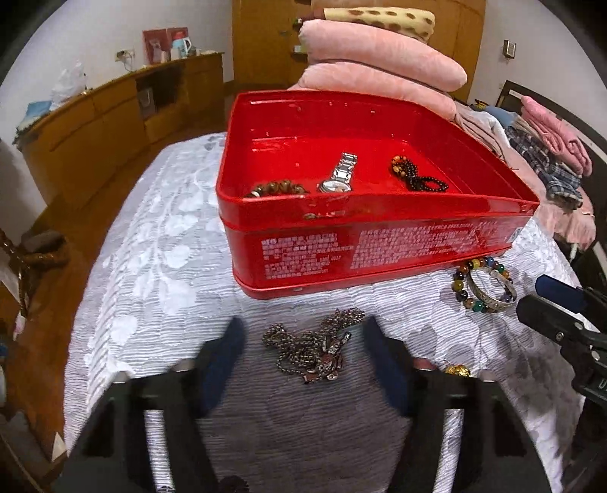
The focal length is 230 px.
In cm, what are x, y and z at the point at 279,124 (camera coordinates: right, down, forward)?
(-3.0, -16.6, 25.4)

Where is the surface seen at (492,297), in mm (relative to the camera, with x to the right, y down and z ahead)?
(149, 31, 137)

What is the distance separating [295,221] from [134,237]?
0.150 m

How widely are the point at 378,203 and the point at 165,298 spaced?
0.130 meters

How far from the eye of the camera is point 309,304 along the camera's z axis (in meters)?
0.131

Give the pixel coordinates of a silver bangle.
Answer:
(489, 292)

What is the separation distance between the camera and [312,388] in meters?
0.101

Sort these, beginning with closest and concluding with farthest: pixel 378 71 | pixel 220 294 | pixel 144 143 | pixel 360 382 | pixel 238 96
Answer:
pixel 360 382 → pixel 220 294 → pixel 238 96 → pixel 378 71 → pixel 144 143

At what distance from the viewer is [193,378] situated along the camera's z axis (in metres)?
0.067

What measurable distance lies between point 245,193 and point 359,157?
14.6cm

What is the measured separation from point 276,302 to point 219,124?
193.2 cm

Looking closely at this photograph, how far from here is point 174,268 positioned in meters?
0.139

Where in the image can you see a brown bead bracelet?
(279, 188)

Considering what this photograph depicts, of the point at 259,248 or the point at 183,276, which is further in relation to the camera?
the point at 183,276

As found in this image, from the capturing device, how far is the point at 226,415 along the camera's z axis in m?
0.088

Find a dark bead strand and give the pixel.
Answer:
[415,175]

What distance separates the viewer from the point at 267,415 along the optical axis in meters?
0.090

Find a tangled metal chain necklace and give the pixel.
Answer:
[311, 347]

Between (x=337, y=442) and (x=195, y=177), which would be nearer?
(x=337, y=442)

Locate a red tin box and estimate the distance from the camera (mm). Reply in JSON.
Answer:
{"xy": [379, 243], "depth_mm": 110}

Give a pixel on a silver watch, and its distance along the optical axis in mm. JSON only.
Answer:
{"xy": [340, 175], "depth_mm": 204}

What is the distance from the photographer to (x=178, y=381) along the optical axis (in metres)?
0.063

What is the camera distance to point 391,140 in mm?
293
